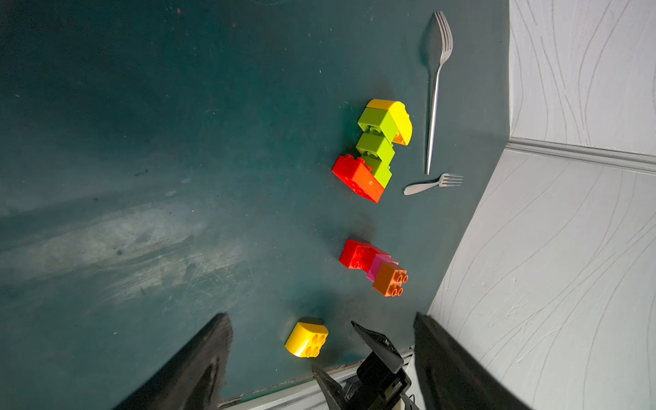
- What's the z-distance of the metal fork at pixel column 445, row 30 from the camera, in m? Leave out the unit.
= 0.298
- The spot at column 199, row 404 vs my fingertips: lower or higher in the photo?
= lower
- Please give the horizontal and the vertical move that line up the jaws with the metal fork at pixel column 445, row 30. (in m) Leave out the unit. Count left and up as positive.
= [-0.158, 0.135]
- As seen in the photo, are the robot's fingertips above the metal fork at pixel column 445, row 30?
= no
